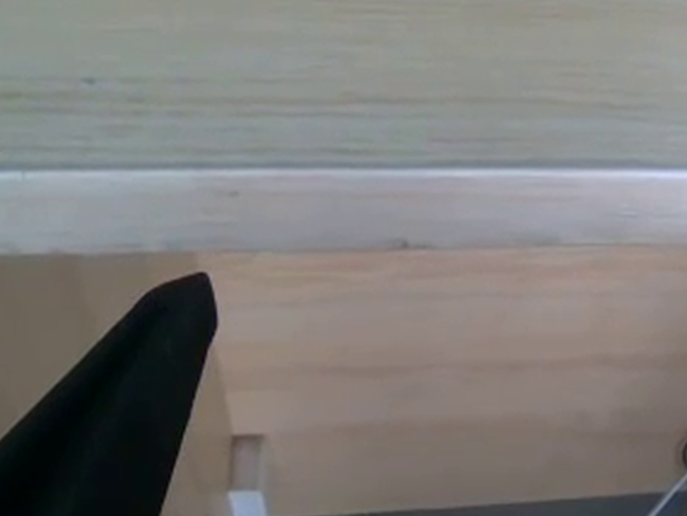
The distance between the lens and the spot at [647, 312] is 80 centimetres.
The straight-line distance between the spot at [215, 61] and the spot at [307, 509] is 96 centimetres.
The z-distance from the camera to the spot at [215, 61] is 14 centimetres.
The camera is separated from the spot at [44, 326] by 38 centimetres.
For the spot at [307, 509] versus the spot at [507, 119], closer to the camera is the spot at [507, 119].
